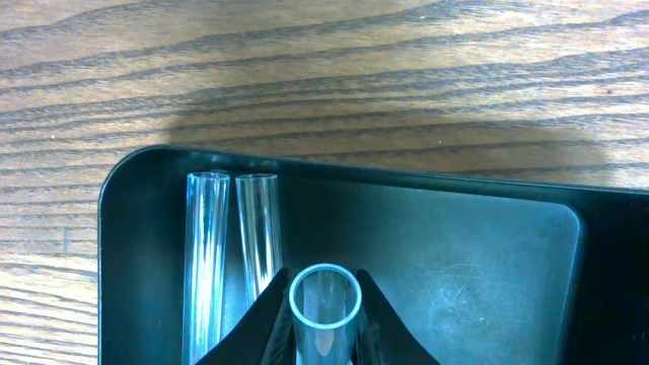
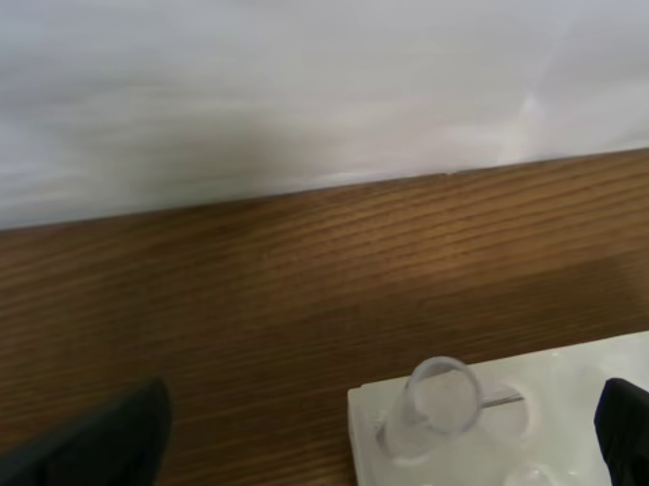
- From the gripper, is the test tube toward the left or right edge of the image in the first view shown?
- Left
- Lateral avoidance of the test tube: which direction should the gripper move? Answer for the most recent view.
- Left
